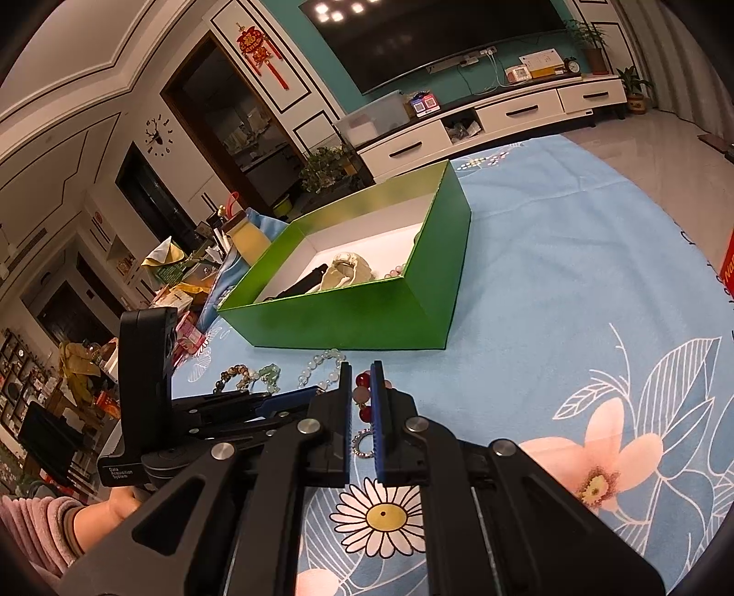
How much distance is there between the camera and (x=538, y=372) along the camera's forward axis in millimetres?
146

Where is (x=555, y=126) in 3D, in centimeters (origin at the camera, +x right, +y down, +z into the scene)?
(125.3, -111.9, 125.5)

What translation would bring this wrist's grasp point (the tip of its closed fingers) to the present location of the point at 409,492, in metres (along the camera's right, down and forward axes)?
(0.027, 0.078, 0.007)

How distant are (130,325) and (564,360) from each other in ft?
0.814

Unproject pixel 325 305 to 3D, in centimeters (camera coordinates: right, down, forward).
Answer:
(-2.8, 0.5, 21.4)

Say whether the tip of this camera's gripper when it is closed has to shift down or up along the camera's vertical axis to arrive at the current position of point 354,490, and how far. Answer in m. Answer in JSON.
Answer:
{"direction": "down", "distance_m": 0.089}

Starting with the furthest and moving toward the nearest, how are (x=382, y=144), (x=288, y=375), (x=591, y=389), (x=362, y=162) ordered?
1. (x=362, y=162)
2. (x=382, y=144)
3. (x=288, y=375)
4. (x=591, y=389)

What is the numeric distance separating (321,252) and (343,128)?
5.180ft

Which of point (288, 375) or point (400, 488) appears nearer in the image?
point (400, 488)

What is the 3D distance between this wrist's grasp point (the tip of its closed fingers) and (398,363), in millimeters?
93

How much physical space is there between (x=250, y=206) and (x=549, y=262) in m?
2.914

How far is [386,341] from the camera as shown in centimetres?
22.3

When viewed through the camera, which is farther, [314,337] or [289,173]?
[289,173]

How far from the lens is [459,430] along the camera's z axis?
151 mm

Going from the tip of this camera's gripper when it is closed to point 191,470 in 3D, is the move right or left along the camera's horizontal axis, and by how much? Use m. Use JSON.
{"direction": "left", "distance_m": 0.046}

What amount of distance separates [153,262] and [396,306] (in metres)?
0.770

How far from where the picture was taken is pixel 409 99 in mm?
1545

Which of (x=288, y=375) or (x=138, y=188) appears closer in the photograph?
(x=288, y=375)

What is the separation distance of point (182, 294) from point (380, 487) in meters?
0.563

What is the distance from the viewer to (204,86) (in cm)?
227.5

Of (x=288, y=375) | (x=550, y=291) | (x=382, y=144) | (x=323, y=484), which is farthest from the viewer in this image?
(x=382, y=144)

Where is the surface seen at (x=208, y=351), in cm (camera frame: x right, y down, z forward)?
(-28.1, 9.6, 45.2)

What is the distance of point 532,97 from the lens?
1.163m

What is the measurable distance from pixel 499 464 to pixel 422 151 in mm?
1893

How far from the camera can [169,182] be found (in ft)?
8.203

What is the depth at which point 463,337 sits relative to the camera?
0.201m

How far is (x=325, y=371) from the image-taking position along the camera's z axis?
0.255 m
